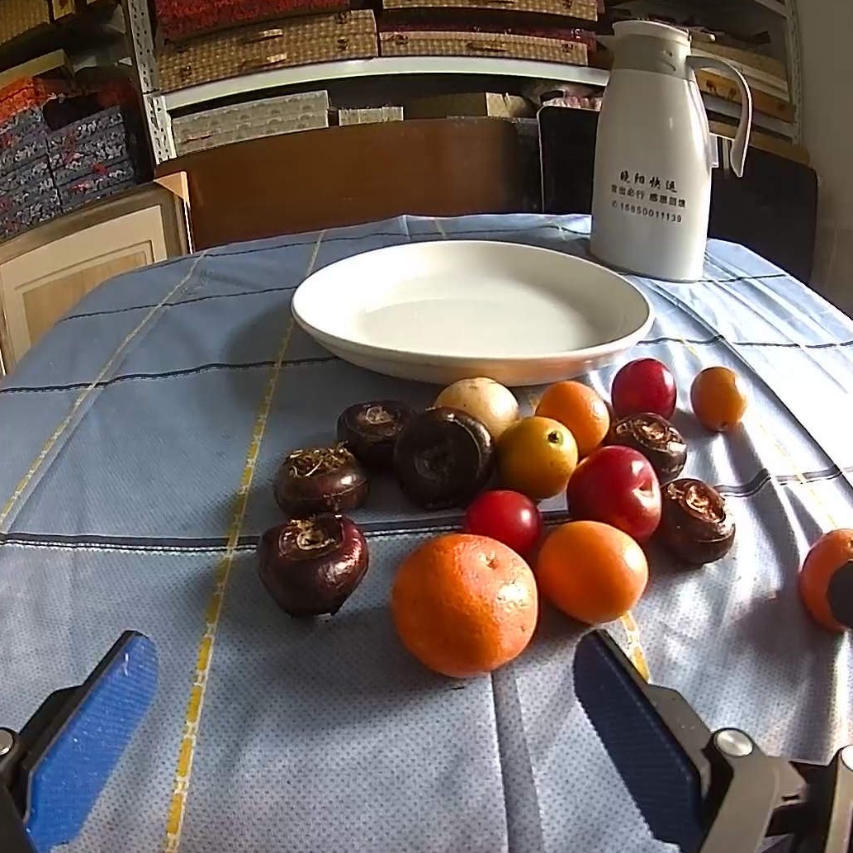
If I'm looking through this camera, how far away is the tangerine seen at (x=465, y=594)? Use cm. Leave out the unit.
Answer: 14.3
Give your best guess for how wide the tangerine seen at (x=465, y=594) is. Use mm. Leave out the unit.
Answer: 46
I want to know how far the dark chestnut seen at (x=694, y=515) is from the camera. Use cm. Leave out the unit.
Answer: 17.8
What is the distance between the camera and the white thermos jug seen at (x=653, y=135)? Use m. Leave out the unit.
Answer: 0.354
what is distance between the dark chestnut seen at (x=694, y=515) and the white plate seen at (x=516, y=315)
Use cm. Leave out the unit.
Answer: 23.8
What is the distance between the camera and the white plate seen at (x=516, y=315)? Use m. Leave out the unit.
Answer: 0.363
